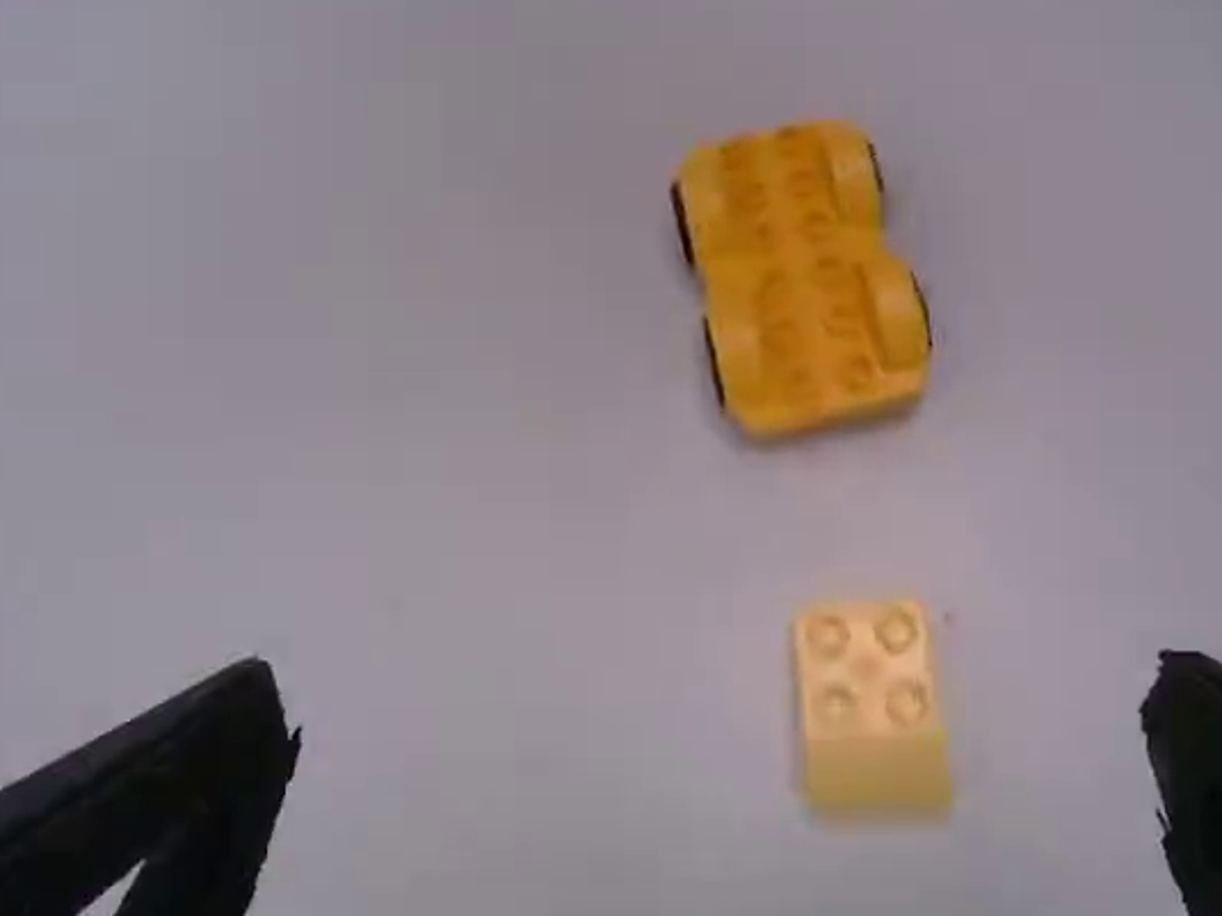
1. Could you tell me the width of the block, in centimetres? Just the number.
3.3
